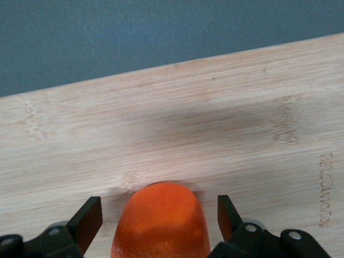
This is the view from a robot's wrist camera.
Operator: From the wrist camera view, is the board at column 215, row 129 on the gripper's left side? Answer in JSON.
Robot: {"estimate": false}
